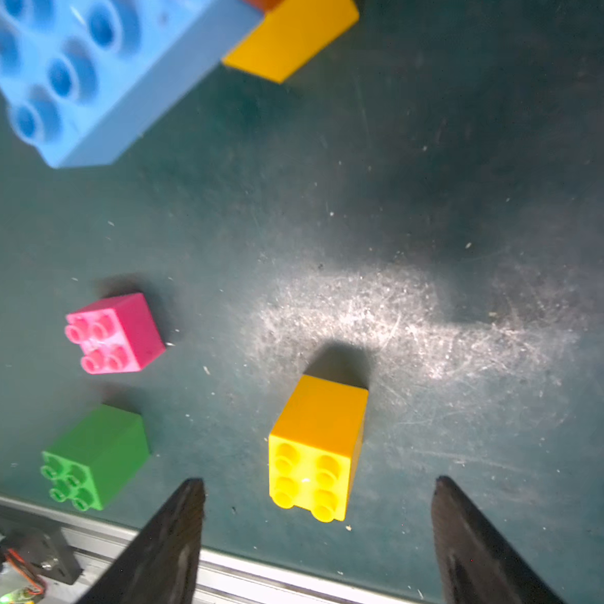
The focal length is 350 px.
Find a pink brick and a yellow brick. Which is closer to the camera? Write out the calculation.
Pink brick: at (113, 329), depth ≈ 16.3 cm
Yellow brick: at (315, 436), depth ≈ 13.1 cm
Depths: 13.1 < 16.3
Closer to the camera: yellow brick
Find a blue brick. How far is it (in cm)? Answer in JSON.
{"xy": [92, 65], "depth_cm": 7.8}
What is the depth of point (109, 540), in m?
0.287
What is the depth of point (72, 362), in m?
0.217
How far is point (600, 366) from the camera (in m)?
0.123
